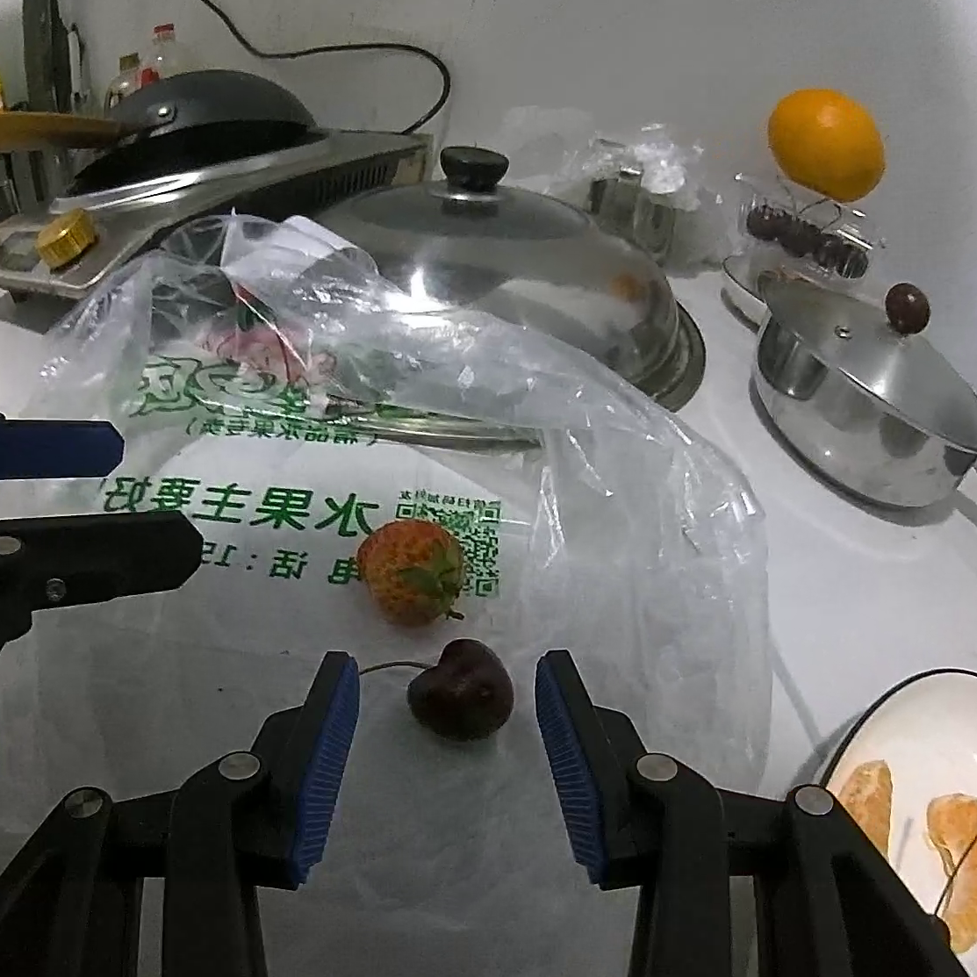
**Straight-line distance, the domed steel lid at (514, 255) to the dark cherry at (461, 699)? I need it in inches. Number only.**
8.9

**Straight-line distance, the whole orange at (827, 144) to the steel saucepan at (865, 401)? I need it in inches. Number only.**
8.4

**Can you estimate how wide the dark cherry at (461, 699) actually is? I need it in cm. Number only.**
2.6

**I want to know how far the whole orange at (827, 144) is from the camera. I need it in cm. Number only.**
22.8

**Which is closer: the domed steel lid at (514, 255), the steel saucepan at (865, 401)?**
steel saucepan

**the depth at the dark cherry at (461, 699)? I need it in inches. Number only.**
5.3

